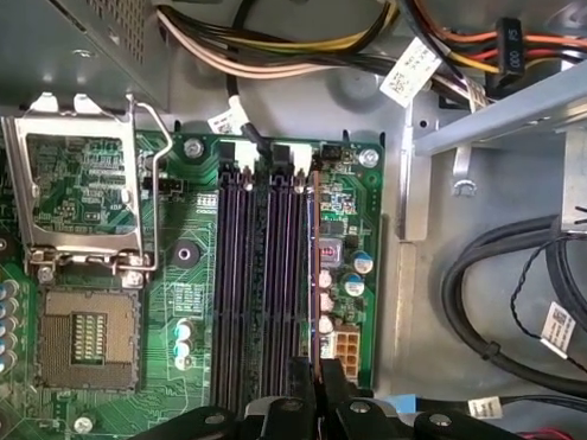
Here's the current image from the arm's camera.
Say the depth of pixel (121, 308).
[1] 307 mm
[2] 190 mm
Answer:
2
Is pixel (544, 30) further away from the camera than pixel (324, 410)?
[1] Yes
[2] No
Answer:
1
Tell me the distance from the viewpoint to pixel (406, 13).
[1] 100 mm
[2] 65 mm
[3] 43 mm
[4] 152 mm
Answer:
4
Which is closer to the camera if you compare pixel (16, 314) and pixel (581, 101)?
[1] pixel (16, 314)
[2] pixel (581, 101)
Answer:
2
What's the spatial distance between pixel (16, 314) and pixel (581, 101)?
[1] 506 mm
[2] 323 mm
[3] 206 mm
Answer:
3
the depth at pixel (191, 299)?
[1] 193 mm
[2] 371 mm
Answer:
1
